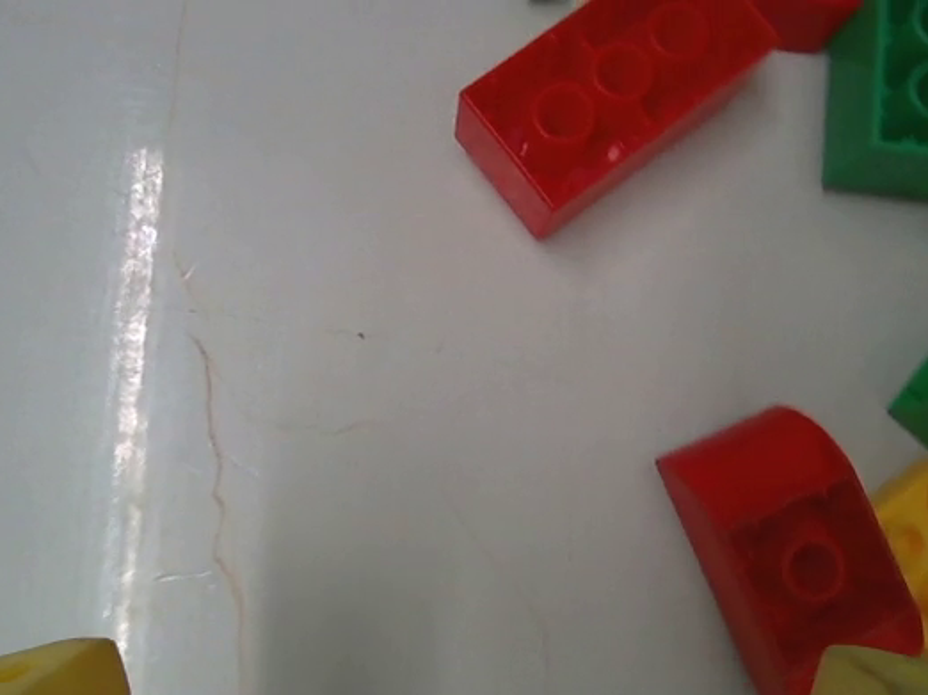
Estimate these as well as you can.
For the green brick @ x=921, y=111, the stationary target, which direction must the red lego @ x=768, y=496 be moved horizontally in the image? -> right
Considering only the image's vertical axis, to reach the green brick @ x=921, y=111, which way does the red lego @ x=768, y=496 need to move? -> up
